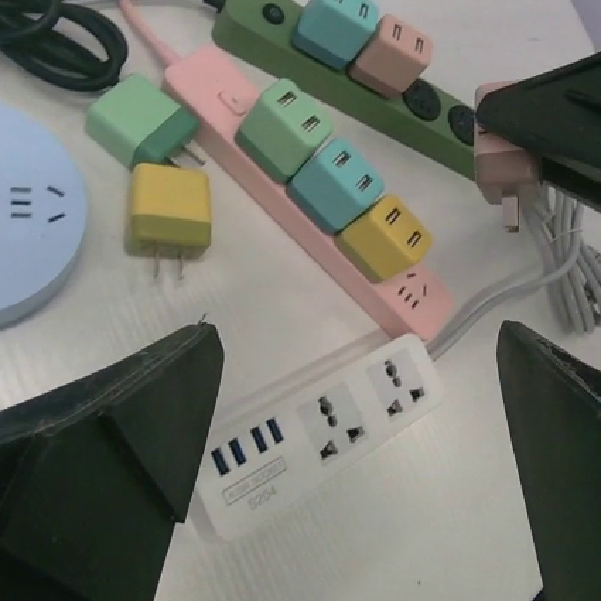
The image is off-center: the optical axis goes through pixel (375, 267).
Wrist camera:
I'm trying to figure out where the plug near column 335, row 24 is compared to the tips of the gripper fingers. Can you give me x, y, z in cm? The axes follow the camera: x forward, y right, z up.
Answer:
(19.6, -2.0, 16.8)
